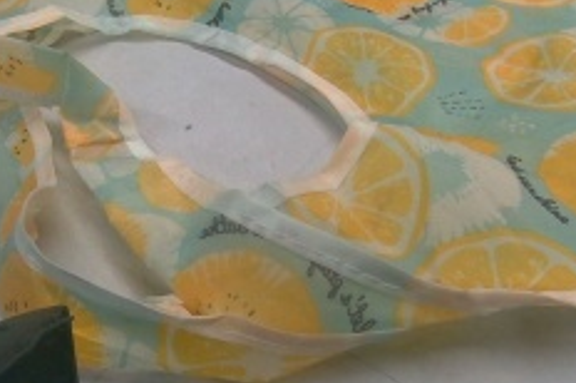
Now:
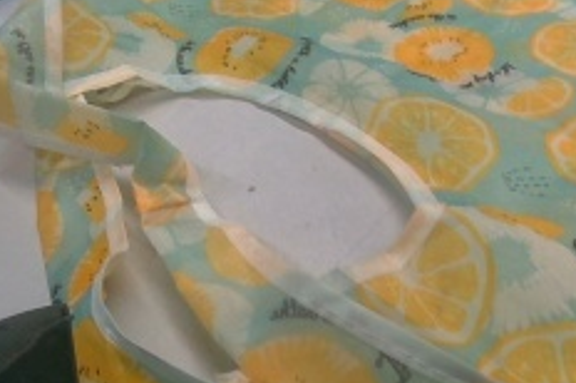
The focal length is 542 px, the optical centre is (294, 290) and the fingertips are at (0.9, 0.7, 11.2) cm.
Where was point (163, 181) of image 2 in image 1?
[93, 117]
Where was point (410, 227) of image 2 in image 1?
[344, 146]
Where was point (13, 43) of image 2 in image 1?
out of view
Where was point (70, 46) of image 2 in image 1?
out of view
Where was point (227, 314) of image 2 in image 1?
[159, 240]
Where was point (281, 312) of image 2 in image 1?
[211, 229]
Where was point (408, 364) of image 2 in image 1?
[339, 271]
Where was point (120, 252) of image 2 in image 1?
[47, 187]
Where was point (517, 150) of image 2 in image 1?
[453, 75]
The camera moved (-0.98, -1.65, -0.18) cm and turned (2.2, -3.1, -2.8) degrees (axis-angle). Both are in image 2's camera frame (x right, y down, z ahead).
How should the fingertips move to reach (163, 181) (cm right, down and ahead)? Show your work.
Same point in image 1: (93, 117)
Lens distortion: small
Corrected for the turn = (93, 117) rotated by (-2.2, 3.1, 2.8) degrees = (136, 134)
Parallax in y = 134 - 181 = -47 px
Pixels from centre = 134 - 290 = -156 px
Depth = (focal length × move down - pixels from centre × move ahead) / parallax = (542 × (-1.65) - (-156) × (-0.18)) / (-47) = (-894.3 - 28.08) / (-47) = -922.38 / (-47) = 19.6 cm
Right of the camera = (x - centre x) × depth / focal length = (163 - 294) × 19.6 / 542 = -4.7 cm
Down from the camera = (y - centre y) × depth / focal length = (181 - 290) × 19.6 / 542 = -3.9 cm
From the fingertips = (right, down, depth) - fingertips = (-4.7, -3.9, 19.6) - (0.9, 0.7, 11.2) = (-5.6, -4.6, 8.4) cm
Between the fingers? no
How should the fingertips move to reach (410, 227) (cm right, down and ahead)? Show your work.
Same point in image 1: (344, 146)
Lens distortion: small
Corrected for the turn = (344, 146) rotated by (-2.2, 3.1, 2.8) degrees = (380, 170)
Parallax in y = 170 - 227 = -57 px
Pixels from centre = 170 - 290 = -120 px
Depth = (focal length × move down - pixels from centre × move ahead) / parallax = (542 × (-1.65) - (-120) × (-0.18)) / (-57) = (-894.3 - 21.6) / (-57) = -915.9 / (-57) = 16.1 cm
Right of the camera = (x - centre x) × depth / focal length = (410 - 294) × 16.1 / 542 = 3.4 cm
Down from the camera = (y - centre y) × depth / focal length = (227 - 290) × 16.1 / 542 = -1.9 cm
From the fingertips = (right, down, depth) - fingertips = (3.4, -1.9, 16.1) - (0.9, 0.7, 11.2) = (2.5, -2.6, 4.9) cm
Between the fingers? no
